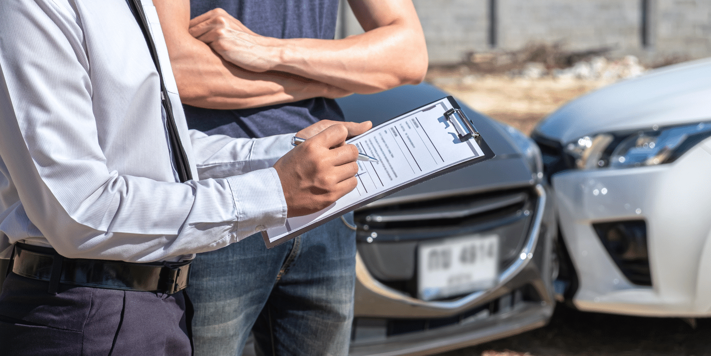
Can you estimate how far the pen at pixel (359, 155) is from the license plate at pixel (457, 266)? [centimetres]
104.6
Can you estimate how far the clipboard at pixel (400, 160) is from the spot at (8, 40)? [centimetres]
56.6
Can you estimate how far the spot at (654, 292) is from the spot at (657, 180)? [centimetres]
30.6
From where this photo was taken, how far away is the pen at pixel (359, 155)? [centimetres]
143.7
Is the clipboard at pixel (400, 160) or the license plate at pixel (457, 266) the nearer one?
clipboard
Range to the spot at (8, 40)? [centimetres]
119.7
